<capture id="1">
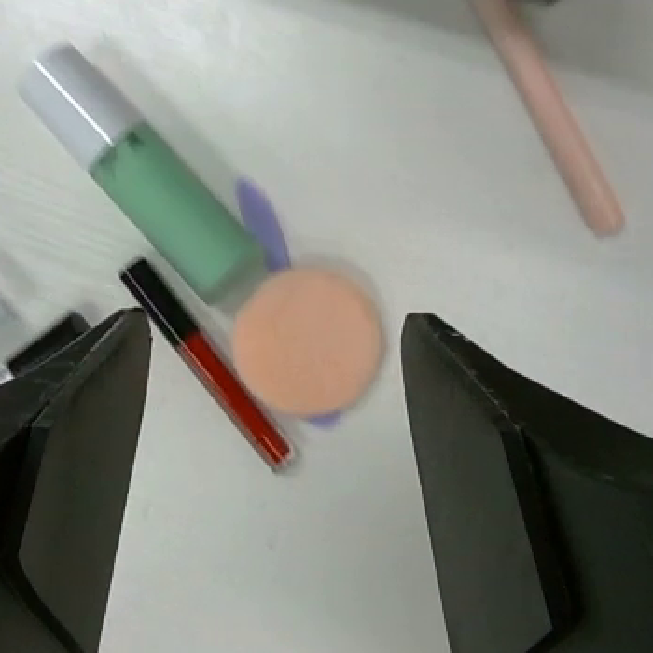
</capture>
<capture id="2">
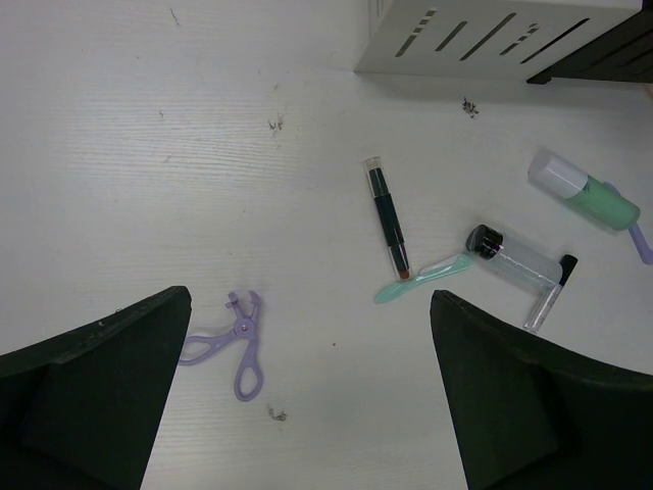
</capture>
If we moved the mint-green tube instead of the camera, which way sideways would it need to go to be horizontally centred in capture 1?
right

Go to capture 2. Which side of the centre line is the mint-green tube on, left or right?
right

